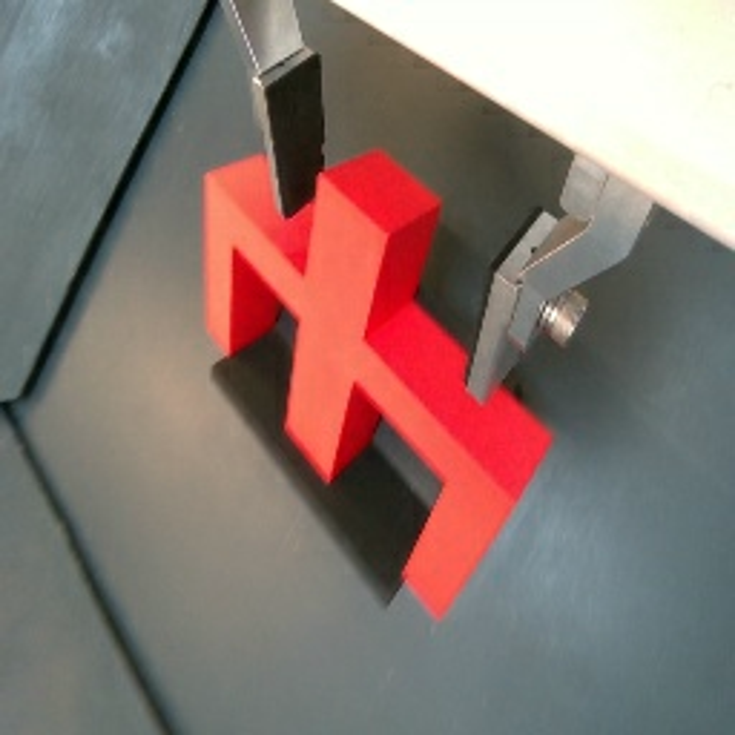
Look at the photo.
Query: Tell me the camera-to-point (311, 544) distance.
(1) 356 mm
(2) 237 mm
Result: 2
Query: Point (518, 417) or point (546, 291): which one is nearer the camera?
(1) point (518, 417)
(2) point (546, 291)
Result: 2
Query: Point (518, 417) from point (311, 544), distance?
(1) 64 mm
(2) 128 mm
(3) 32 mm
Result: 2
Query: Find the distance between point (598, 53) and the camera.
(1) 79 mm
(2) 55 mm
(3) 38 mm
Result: 2
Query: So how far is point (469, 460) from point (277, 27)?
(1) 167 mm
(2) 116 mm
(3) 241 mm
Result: 2
